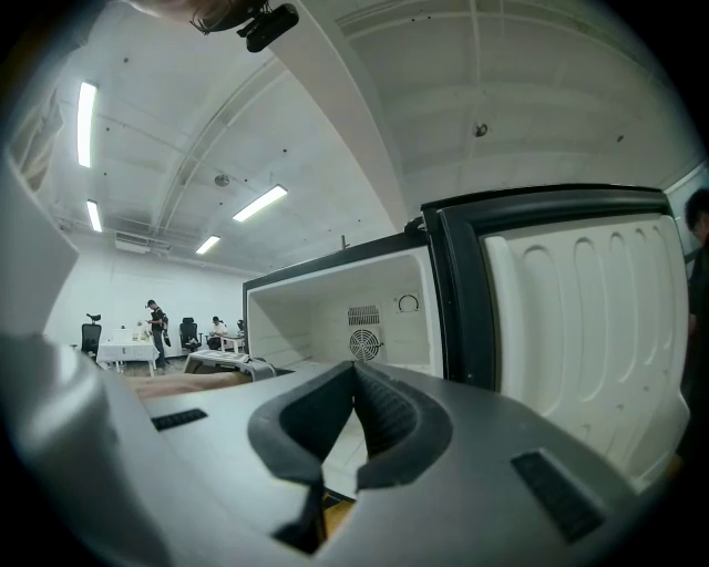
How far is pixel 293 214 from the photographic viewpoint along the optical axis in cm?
380.0

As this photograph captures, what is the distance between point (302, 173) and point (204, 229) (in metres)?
3.29

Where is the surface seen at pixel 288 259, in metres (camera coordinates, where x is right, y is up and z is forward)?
(-2.451, 0.800, 6.014)

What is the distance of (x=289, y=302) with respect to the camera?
0.43 meters

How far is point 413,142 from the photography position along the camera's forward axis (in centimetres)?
212.1

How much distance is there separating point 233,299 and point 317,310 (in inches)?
236.74

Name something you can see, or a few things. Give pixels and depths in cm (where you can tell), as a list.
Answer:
- open fridge [331,322]: 46.5 cm
- door [575,331]
- round fan grille [362,346]: 40.0 cm

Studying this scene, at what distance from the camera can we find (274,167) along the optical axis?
2.38m

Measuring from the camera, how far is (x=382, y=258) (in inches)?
7.63

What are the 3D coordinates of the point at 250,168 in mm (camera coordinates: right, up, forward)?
(-1757, 1916, 2275)

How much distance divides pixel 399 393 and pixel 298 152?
10.207ft

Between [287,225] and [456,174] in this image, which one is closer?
[456,174]

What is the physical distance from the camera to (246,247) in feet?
16.12

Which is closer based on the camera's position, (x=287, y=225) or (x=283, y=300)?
(x=283, y=300)

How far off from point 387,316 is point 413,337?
7.9 cm

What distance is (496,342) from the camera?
0.313ft

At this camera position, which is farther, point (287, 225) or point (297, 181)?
point (287, 225)

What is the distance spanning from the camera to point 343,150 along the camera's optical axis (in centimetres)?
227.7
